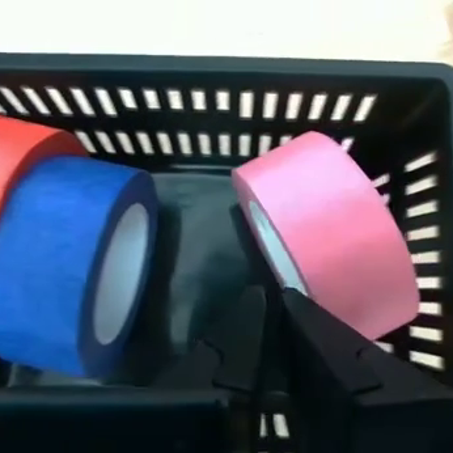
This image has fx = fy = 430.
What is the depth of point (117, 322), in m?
0.131
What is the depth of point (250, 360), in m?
0.068
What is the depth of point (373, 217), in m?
0.097
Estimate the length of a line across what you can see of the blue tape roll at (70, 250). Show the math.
Physical size ≈ 5.5 cm
Edges: (45, 368), (89, 160)
Size in the image = √((89 - 45)² + (368 - 160)²) = 213 px
